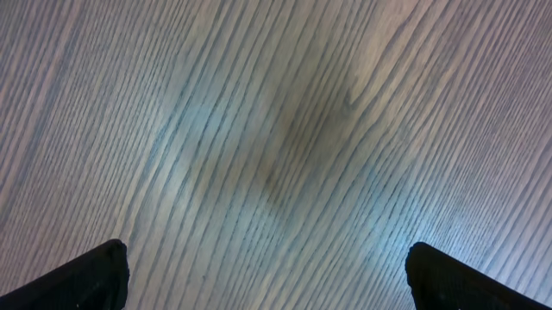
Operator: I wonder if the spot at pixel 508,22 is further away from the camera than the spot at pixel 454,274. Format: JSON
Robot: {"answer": true}
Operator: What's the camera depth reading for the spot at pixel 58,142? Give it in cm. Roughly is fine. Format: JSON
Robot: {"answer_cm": 21}
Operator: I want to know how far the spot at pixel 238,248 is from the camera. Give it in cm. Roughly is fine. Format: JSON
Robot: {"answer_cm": 22}
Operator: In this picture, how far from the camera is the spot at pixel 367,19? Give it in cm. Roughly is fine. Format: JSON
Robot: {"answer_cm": 20}
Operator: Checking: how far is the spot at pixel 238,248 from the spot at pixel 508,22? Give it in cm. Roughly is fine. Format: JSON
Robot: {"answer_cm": 27}
